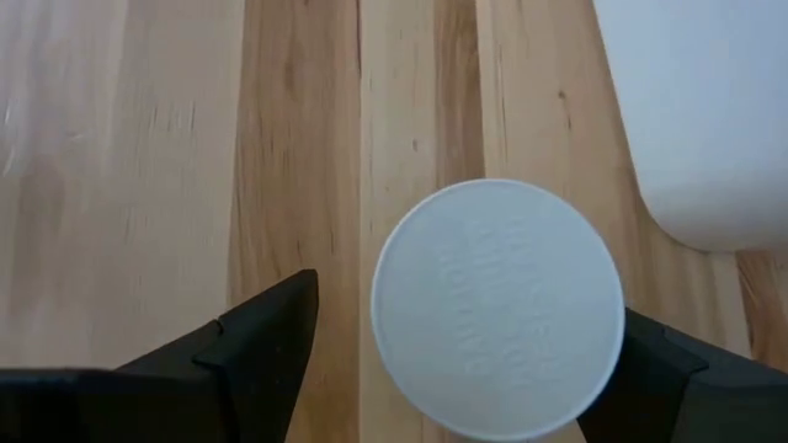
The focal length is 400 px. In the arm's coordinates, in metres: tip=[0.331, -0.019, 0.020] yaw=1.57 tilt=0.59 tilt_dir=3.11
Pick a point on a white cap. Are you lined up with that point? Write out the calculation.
White cap: at (499, 309)
Spot straight below the gripper: (433, 293)
Gap right in the image ≈ 0.009 m
Gap up in the image ≈ -0.006 m
Image right, in the arm's axes = (cos(yaw), sin(yaw)) = (cos(1.57), sin(1.57)) = (0.001, 1.000)
Image up, in the arm's axes = (-sin(yaw), cos(yaw)) = (-1.000, 0.001)
Move = gap right × image right + gap up × image up = 0.009 × (0.001, 1.000) + (-0.006) × (-1.000, 0.001) = (0.006, 0.009) m
Goal = tip + move = (0.331, -0.019) + (0.006, 0.009) = (0.337, -0.010) m
Distance to move = √(0.006² + 0.009²) = 0.011 m
Lined up (within 0.02 m)? 0.011 < 0.02, so yes
